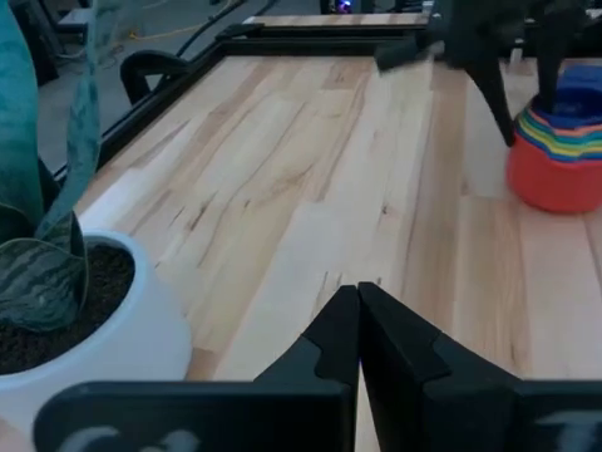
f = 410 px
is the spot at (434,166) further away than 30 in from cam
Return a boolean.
False
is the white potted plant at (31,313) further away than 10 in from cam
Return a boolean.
False
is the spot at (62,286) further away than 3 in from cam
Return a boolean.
True
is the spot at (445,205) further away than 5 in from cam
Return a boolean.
True
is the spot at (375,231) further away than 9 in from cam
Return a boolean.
True
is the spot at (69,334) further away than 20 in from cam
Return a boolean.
False
